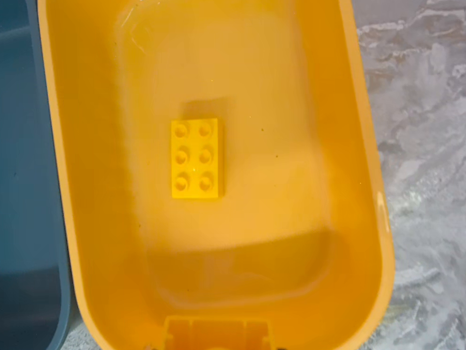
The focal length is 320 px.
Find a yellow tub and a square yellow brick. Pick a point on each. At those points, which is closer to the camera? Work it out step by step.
Yellow tub: pixel (197, 19), depth ≈ 22.6 cm
Square yellow brick: pixel (197, 163), depth ≈ 20.5 cm
Depths: 20.5 < 22.6
Closer to the camera: square yellow brick
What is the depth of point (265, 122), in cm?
21.7
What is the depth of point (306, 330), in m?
0.172
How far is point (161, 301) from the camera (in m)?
0.223
